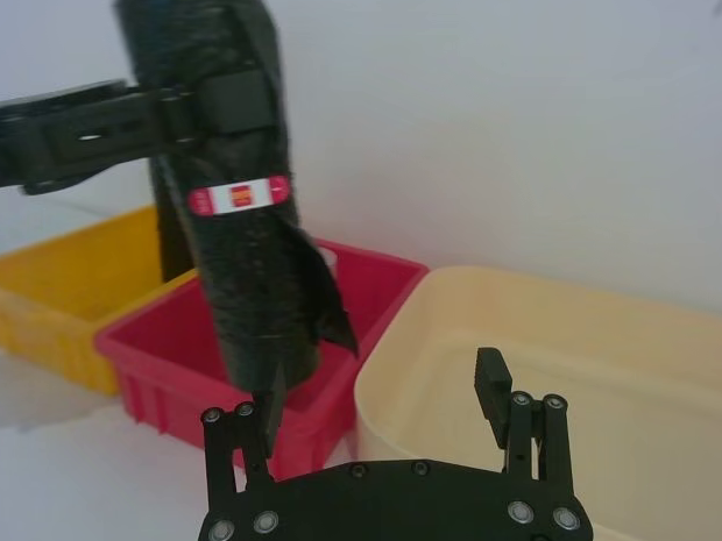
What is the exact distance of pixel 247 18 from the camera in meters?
0.145

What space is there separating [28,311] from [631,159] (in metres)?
0.494

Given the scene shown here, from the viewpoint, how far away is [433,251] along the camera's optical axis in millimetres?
505

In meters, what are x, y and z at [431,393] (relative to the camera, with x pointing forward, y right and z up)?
(0.386, 0.059, -0.104)

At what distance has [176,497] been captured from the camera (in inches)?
11.40

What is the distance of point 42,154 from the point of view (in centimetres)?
13.0

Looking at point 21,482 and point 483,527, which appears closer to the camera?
point 483,527

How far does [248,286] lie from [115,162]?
66mm

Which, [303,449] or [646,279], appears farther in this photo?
[646,279]

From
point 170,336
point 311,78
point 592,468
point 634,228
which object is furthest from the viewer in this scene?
point 311,78

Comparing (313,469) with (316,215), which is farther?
(316,215)

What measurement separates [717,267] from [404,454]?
1.118 feet

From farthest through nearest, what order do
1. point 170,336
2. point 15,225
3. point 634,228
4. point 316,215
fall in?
1. point 15,225
2. point 316,215
3. point 634,228
4. point 170,336

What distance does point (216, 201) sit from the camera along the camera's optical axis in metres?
0.165

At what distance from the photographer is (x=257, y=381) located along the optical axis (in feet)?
0.673

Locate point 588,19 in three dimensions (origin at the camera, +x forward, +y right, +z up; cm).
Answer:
(35.5, 17.9, 19.8)

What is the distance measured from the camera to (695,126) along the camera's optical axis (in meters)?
0.351

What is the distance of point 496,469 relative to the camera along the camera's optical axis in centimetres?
32.2

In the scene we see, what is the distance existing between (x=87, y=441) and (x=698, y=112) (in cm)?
51.3

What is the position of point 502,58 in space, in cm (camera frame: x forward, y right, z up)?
(39.9, 12.5, 18.7)

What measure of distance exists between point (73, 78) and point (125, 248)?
29.6 centimetres

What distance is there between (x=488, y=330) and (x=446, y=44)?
0.272 meters

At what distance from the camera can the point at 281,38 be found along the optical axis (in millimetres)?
484
